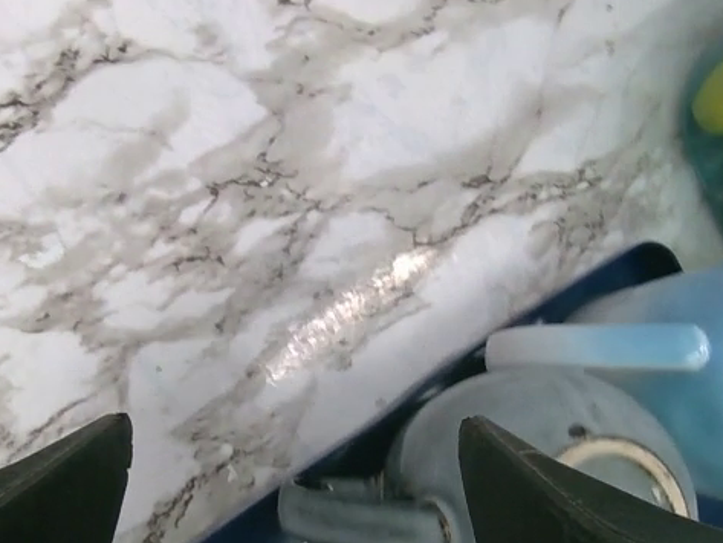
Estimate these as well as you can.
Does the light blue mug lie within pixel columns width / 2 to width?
Yes
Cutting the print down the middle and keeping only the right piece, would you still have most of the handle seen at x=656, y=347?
Yes
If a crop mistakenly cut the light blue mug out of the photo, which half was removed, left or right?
Right
